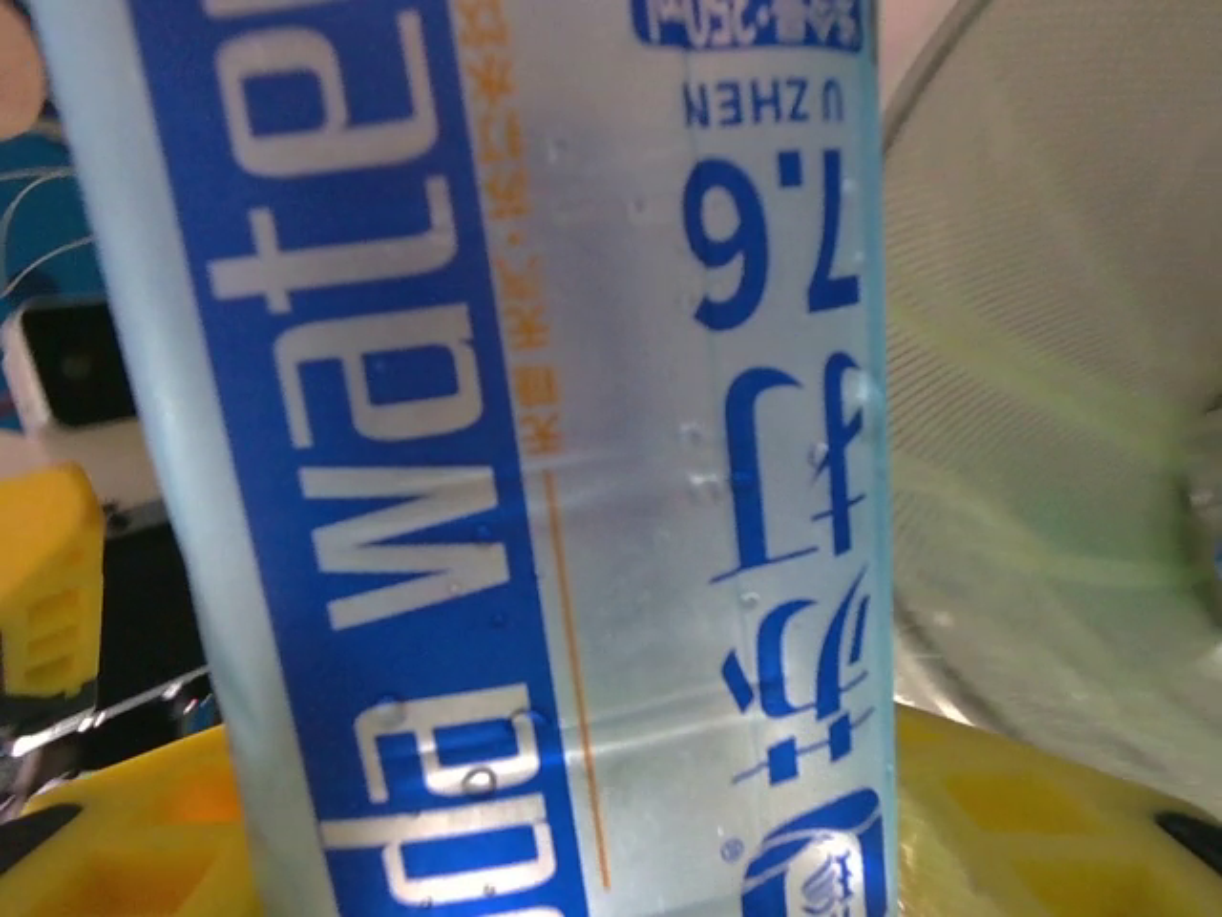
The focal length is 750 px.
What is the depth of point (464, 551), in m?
0.058
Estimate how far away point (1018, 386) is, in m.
0.271
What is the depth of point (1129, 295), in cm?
29.2
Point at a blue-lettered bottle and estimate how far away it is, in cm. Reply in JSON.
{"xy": [499, 287], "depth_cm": 5.5}
